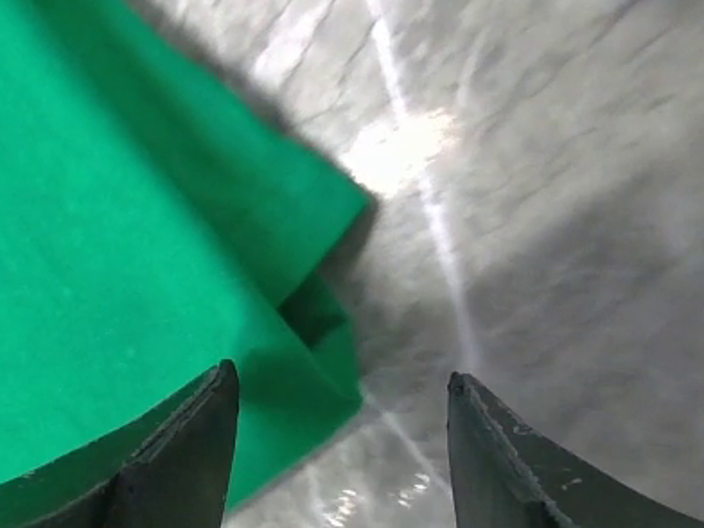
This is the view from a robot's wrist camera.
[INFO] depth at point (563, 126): 15.3cm
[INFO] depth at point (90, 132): 16.0cm
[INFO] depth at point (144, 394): 16.9cm
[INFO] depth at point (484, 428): 10.7cm
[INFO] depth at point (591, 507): 7.7cm
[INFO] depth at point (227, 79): 17.9cm
